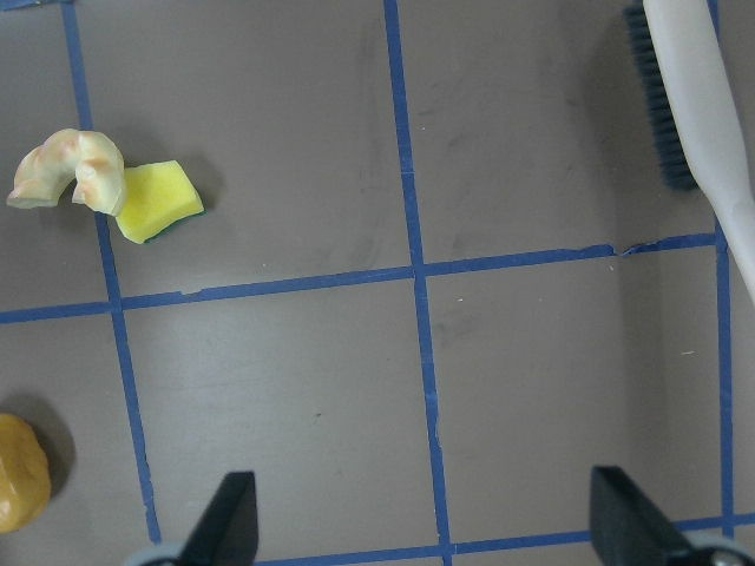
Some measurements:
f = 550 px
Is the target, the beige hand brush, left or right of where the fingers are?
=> Right
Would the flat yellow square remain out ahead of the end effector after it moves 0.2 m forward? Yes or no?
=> Yes
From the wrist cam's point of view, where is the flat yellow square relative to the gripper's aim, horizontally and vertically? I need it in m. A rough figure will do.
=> 0.18 m to the left; 0.10 m up
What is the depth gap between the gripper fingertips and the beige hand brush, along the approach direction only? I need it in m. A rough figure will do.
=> Approximately 0.22 m
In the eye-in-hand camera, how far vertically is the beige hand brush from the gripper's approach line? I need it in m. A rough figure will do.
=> 0.14 m up
